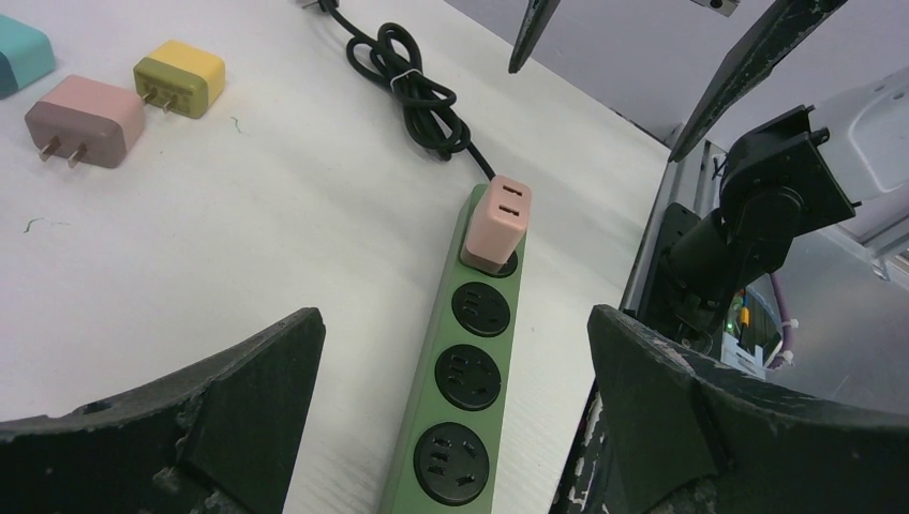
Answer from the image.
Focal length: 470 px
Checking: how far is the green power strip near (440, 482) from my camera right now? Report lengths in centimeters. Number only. 20.5
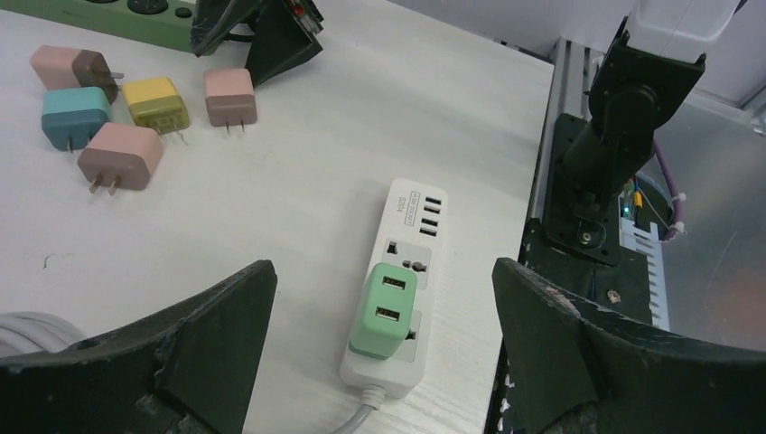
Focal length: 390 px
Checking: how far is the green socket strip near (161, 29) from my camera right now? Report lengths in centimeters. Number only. 38.8
